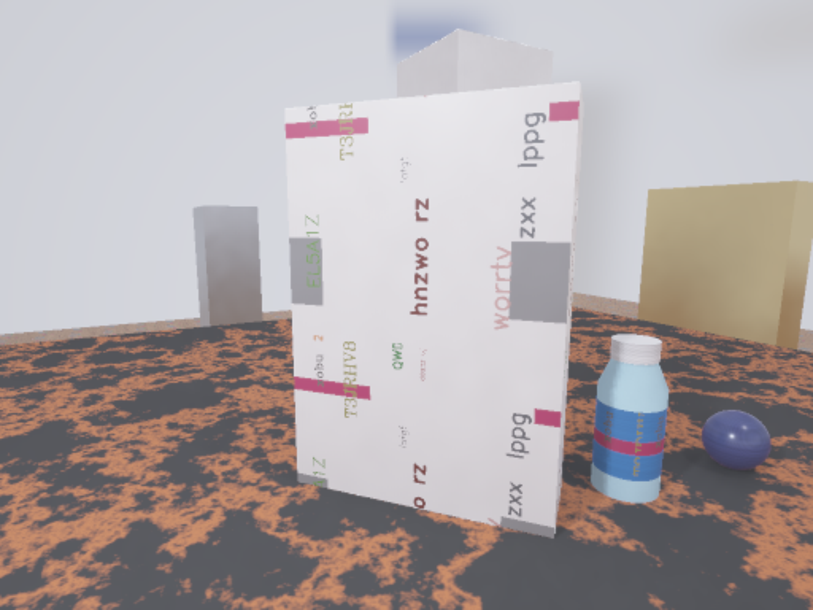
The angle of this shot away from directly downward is 80 deg.
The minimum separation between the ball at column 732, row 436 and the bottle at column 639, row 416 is 5.3 centimeters.
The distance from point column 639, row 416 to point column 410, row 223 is 18.8 centimeters.
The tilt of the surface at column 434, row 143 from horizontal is 90 deg.
